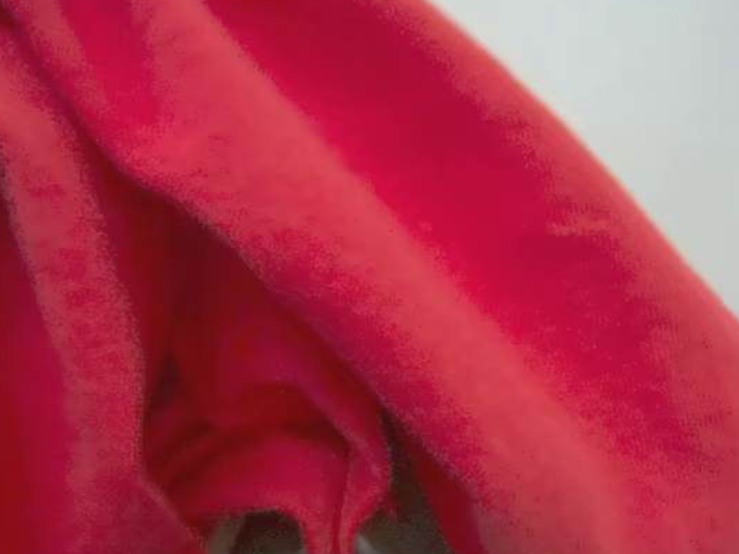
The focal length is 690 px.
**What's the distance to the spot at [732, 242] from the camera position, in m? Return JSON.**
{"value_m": 0.526}

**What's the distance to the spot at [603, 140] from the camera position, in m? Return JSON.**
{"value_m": 0.575}

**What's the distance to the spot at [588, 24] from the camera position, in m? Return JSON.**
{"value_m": 0.560}

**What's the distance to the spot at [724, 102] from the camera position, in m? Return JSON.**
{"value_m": 0.506}

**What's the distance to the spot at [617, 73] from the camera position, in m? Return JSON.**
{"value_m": 0.554}

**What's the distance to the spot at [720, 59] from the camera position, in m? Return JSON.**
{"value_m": 0.501}

